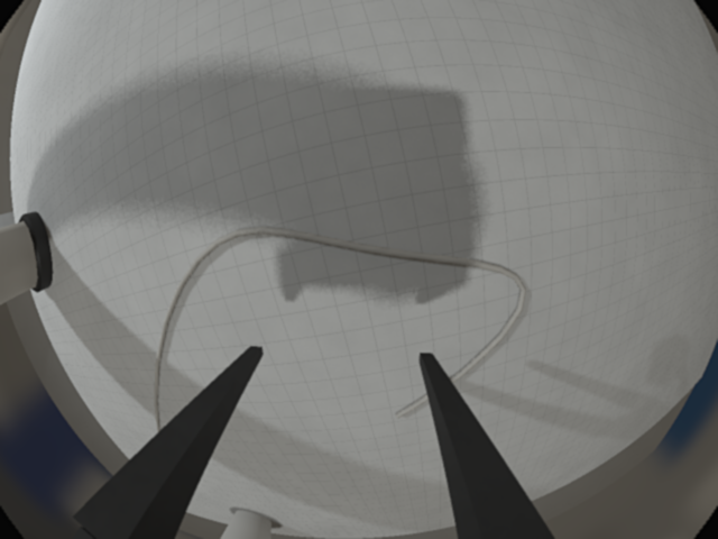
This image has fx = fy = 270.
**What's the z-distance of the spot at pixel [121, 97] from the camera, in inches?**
Close to 4.2 inches.

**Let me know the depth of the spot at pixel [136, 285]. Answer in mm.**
Around 147 millimetres.

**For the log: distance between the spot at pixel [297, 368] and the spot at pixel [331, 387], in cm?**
I get 2.6 centimetres.

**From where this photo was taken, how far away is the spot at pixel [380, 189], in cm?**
Roughly 12.7 centimetres.

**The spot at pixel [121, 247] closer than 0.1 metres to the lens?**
no

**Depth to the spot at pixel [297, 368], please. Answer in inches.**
Somewhere near 6.3 inches.

